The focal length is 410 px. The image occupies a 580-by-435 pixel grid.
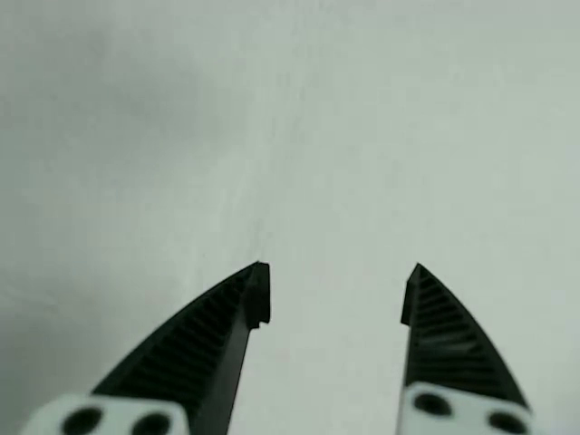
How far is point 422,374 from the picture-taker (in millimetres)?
84

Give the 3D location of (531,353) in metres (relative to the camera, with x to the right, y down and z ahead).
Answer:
(0.142, 0.080, 0.241)

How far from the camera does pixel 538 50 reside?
247 mm

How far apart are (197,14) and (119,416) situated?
0.747 feet

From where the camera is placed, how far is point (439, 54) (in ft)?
0.799

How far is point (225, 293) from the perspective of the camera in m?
0.114

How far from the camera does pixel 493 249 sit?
0.242 meters

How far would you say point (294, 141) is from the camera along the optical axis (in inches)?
9.37

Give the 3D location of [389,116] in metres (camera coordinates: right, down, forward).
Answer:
(0.058, -0.059, 0.241)

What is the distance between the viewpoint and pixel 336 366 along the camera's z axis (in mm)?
236

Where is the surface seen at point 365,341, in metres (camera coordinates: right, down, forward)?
(0.044, 0.071, 0.237)

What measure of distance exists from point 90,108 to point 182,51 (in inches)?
2.44

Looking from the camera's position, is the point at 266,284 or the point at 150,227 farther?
the point at 150,227

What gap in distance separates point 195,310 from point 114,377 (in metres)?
0.026

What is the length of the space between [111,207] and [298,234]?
107 mm

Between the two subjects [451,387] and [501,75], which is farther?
[501,75]

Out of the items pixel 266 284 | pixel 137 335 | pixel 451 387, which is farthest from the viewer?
pixel 137 335

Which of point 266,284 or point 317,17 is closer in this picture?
point 266,284

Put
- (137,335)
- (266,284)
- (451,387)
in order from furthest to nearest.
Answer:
(137,335) → (266,284) → (451,387)

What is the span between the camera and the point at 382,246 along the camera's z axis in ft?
0.783

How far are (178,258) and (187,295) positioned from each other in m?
0.022

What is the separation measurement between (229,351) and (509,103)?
0.753 feet

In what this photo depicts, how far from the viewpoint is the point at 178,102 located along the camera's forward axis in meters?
0.236
